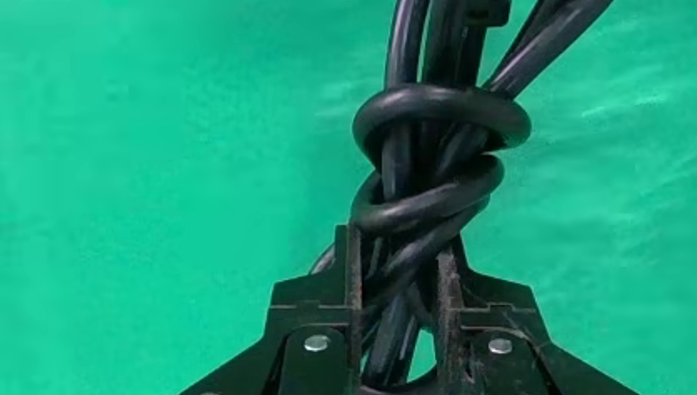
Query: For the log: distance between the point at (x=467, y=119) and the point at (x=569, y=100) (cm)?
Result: 13.2 cm
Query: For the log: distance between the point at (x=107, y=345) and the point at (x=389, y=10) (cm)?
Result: 18.6 cm
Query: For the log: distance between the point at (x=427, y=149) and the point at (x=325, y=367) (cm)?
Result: 5.4 cm
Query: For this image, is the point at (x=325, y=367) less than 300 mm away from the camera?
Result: yes
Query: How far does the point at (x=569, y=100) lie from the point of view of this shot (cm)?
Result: I'd say 25.9 cm.
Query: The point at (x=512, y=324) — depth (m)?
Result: Looks like 0.135 m.
